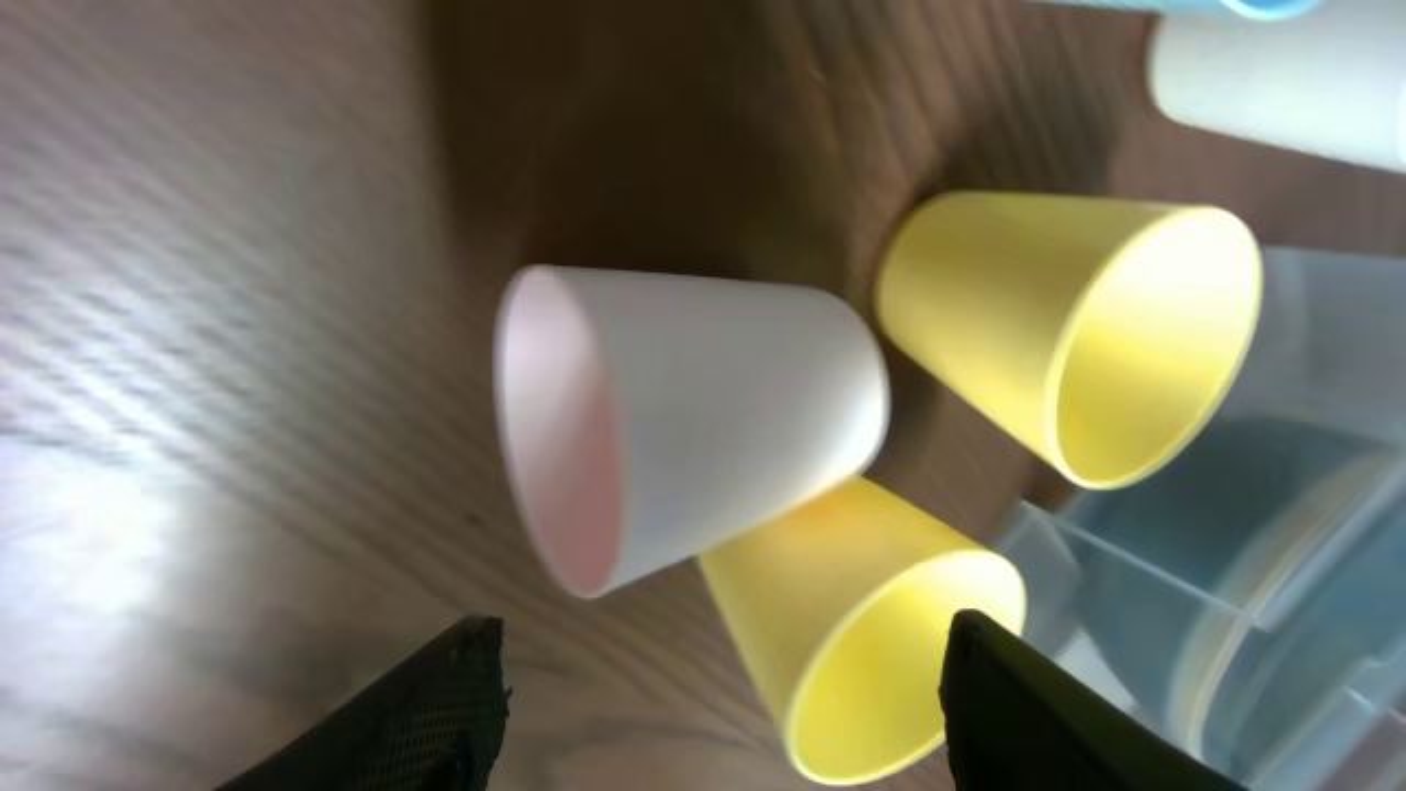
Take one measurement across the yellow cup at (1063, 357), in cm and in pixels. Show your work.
Actual span ≈ 7.1 cm
Edge pixels: (1055, 466), (1075, 199)
Span in the image = √((1075 − 1055)² + (466 − 199)²) = 268 px
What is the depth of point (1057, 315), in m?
0.17
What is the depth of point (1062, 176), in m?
0.26
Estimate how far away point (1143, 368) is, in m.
0.21
